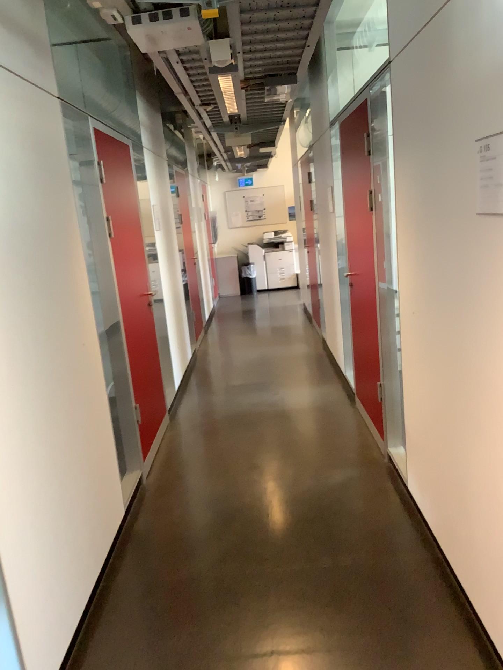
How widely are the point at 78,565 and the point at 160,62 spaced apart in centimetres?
236

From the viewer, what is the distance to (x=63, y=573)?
205 cm

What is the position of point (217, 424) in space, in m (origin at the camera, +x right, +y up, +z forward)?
(-0.25, -0.74, 4.30)

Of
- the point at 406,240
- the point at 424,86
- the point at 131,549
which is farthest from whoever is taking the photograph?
the point at 131,549

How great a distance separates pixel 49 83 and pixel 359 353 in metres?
2.37

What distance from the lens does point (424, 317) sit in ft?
7.59

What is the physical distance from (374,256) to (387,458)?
120 cm

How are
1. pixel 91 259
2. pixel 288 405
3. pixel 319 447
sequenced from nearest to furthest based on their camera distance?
pixel 91 259 → pixel 319 447 → pixel 288 405

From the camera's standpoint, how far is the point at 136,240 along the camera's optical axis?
390cm

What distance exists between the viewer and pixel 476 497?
1.93 metres

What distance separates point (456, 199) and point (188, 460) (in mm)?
2538

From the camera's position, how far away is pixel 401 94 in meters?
2.41

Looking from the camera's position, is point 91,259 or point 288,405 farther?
point 288,405

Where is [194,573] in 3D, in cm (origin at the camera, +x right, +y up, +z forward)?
(-25, -110, 252)

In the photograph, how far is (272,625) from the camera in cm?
216

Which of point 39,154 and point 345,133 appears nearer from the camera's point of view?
point 39,154

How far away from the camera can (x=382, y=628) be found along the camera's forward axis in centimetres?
209

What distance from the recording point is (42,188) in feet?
7.13

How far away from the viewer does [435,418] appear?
2.24 m

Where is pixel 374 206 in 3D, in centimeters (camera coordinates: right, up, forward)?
(70, 68, 314)

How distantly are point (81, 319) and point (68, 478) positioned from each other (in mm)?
721

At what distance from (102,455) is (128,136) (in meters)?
2.52

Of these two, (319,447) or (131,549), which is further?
(319,447)
